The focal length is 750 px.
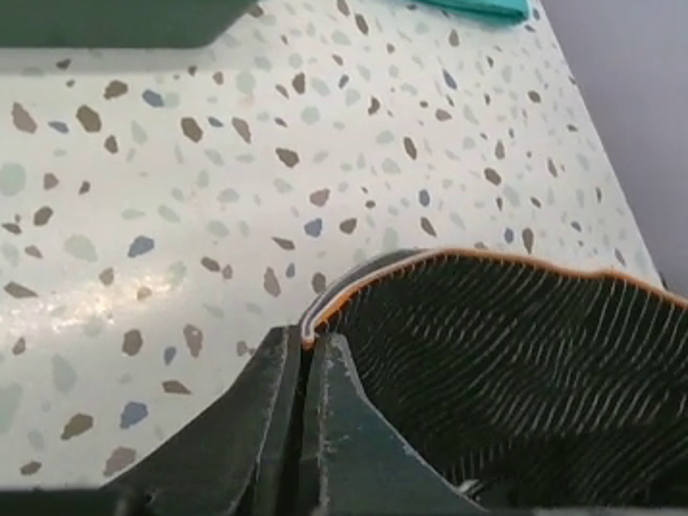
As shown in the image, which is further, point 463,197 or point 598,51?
point 598,51

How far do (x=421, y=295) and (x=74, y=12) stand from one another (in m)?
0.338

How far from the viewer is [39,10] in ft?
1.367

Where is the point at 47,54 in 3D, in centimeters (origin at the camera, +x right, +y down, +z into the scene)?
(-18.8, -12.9, 46.9)

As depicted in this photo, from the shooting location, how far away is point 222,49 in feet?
1.815

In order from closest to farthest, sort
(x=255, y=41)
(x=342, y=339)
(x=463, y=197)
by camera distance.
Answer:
(x=342, y=339)
(x=255, y=41)
(x=463, y=197)

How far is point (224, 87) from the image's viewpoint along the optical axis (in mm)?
542

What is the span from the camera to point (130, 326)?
0.450 m

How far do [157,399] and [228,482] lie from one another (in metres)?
0.387

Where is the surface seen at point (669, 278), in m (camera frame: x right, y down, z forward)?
(0.373, 0.023, 0.856)

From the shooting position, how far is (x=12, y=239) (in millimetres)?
424

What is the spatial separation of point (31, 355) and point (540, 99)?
56.8 cm

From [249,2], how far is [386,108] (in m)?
0.190

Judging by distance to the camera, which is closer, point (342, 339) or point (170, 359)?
point (342, 339)

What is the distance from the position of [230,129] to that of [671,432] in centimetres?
37.4

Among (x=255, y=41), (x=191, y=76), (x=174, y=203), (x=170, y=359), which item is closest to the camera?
(x=170, y=359)

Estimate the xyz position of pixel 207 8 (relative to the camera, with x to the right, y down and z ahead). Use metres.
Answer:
(-0.087, -0.160, 0.473)

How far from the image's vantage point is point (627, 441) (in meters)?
0.253

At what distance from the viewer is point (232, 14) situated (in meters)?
0.490

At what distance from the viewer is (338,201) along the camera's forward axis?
57.3 cm

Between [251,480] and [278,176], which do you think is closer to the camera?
[251,480]

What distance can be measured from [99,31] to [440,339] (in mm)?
360

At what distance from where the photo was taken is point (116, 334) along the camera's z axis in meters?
0.444
